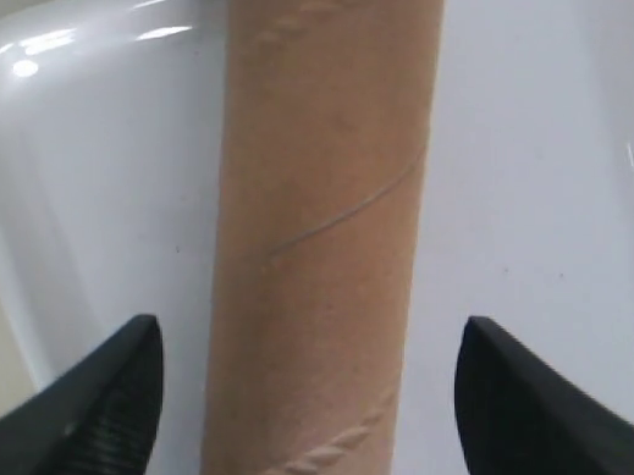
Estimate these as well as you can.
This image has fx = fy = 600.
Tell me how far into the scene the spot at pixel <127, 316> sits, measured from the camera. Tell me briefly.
The depth is 7 inches.
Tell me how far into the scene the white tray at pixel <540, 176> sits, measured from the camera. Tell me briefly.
The depth is 7 inches.
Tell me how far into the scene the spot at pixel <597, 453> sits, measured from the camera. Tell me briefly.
The depth is 3 inches.
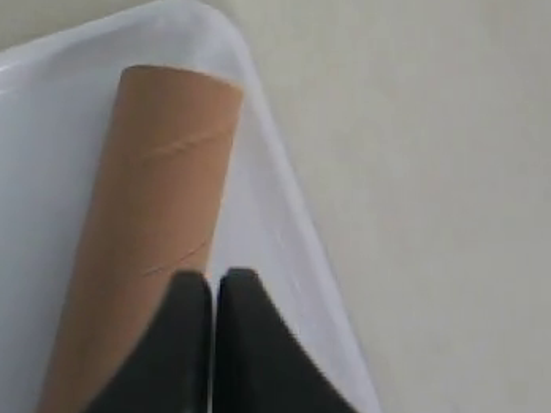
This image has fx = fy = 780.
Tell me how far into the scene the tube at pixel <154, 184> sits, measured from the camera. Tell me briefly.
The depth is 11 inches.
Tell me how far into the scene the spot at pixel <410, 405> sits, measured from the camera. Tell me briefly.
The depth is 14 inches.
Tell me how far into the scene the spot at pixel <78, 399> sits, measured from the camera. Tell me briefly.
The depth is 11 inches.
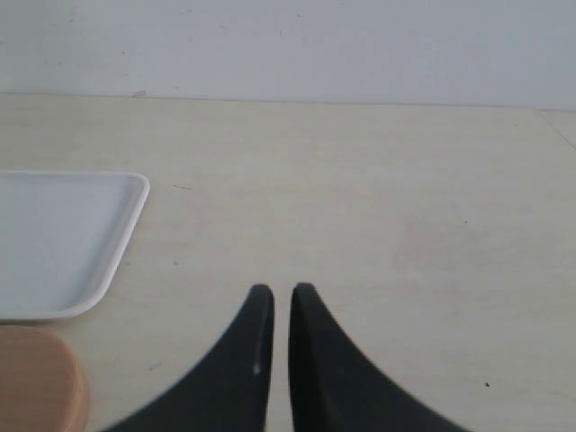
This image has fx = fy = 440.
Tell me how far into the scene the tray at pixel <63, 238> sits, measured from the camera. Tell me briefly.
The depth is 16 inches.
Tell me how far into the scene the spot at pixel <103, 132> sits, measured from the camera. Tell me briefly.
The depth is 23 inches.
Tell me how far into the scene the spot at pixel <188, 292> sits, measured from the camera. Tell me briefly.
The depth is 14 inches.
